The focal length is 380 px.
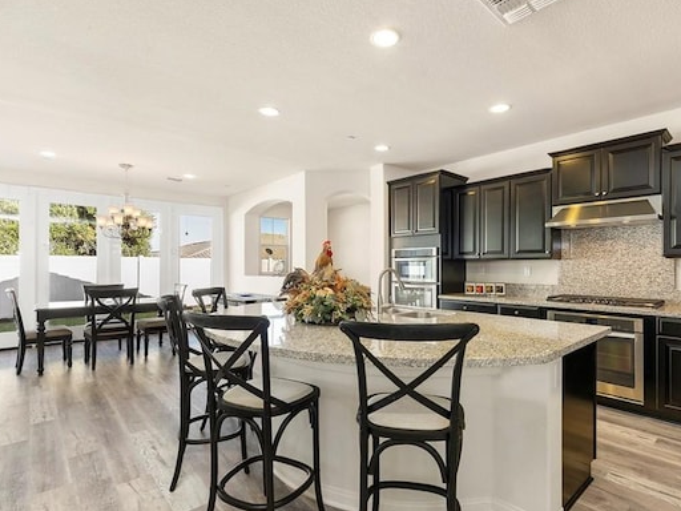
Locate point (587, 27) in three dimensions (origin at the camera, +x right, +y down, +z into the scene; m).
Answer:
(1.46, -1.35, 2.18)

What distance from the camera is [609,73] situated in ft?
8.84

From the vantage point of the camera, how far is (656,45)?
2321 millimetres

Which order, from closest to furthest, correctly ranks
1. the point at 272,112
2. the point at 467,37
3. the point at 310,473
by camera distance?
the point at 310,473 < the point at 467,37 < the point at 272,112

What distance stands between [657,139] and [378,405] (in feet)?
11.2

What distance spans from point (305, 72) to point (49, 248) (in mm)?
5710

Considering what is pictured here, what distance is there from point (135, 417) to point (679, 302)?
4.85m

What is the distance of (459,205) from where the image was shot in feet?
15.6

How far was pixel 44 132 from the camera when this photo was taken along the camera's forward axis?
4.40 m

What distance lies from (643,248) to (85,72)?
16.1ft

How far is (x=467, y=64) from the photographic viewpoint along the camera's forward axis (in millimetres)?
2662

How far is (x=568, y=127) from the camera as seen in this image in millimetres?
3769

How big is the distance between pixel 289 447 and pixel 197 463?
2.25 ft

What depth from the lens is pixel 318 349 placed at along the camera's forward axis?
171 centimetres

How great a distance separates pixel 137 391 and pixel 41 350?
67.3 inches

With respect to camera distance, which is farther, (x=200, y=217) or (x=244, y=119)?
(x=200, y=217)

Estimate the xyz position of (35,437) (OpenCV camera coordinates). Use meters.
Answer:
(-2.21, 1.33, 2.97)

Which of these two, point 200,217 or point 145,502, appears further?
point 200,217

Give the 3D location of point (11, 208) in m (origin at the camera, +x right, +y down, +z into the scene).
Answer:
(-4.88, -0.70, 6.21)

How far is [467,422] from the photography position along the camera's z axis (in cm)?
182

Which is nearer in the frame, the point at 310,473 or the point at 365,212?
the point at 310,473

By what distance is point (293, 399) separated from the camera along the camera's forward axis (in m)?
1.79

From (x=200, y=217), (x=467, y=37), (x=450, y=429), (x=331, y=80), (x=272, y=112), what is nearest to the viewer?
(x=450, y=429)
